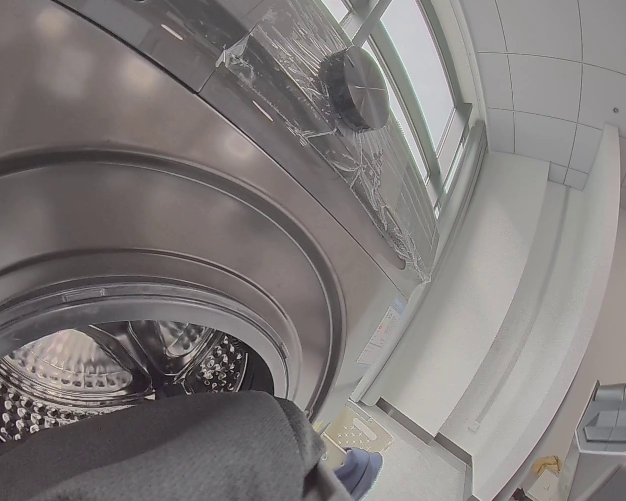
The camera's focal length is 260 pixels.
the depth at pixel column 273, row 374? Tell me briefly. Roughly 21.7 cm from the viewpoint.
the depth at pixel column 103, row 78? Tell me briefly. Roughly 7.4 cm from the viewpoint.
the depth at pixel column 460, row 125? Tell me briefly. Roughly 222.3 cm from the viewpoint.
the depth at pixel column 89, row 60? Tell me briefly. Roughly 6.7 cm from the viewpoint.
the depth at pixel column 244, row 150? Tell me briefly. Roughly 13.3 cm from the viewpoint.
